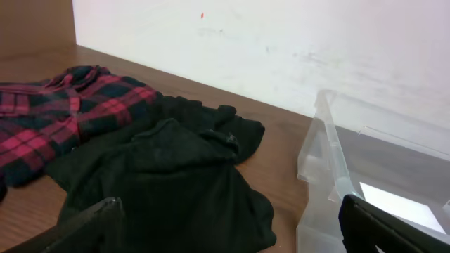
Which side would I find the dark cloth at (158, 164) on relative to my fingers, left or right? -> From what I can see, left.
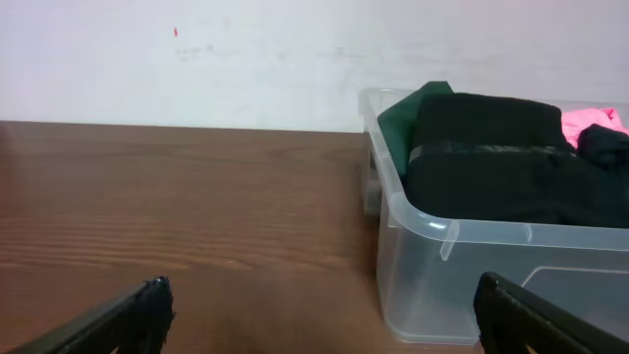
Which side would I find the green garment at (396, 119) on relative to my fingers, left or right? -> From what I can see, right.
